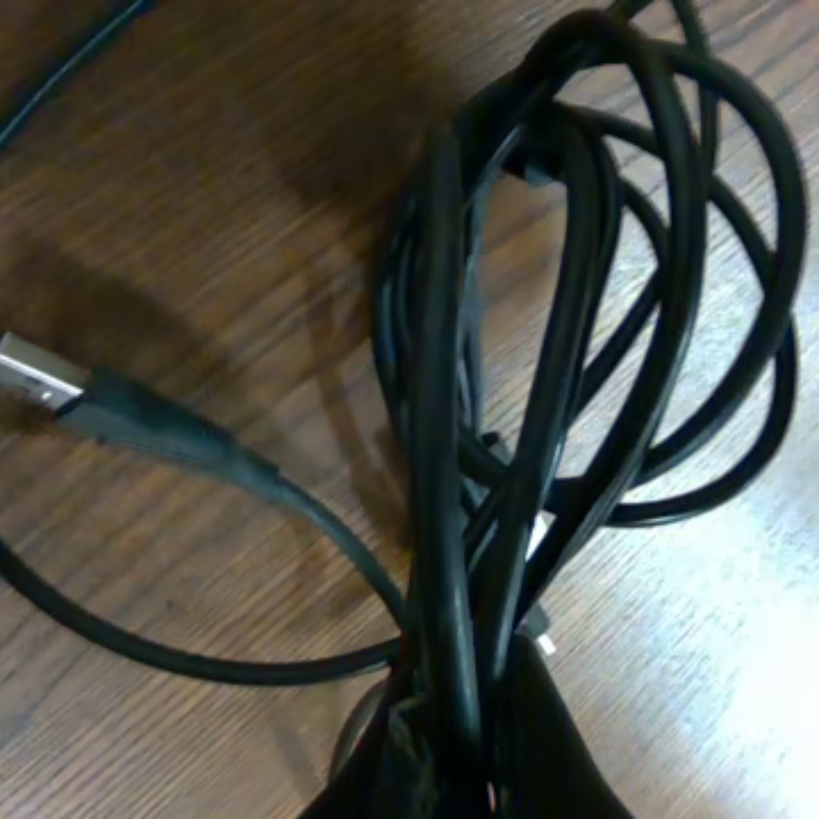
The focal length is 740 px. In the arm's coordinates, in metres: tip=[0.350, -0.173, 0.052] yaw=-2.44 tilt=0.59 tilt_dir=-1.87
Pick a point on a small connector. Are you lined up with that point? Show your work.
Small connector: at (28, 367)
Going straight down, the gripper lands at: (332, 531)
Gap right in the image ~ -0.050 m
Gap up in the image ~ 0.035 m
Image right, in the arm's axes = (cos(yaw), sin(yaw)) = (cos(-2.44), sin(-2.44)) = (-0.764, -0.645)
Image up, in the arm's axes = (-sin(yaw), cos(yaw)) = (0.645, -0.764)
Move = gap right * image right + gap up * image up = -0.050 * (-0.764, -0.645) + 0.035 * (0.645, -0.764) = (0.061, 0.006) m
Goal = tip + move = (0.350, -0.173) + (0.061, 0.006) = (0.411, -0.167) m
Length of the move = sqrt(0.061**2 + 0.006**2) = 0.061 m
Lined up (within 0.02 m)? 0.061 >= 0.02, so no
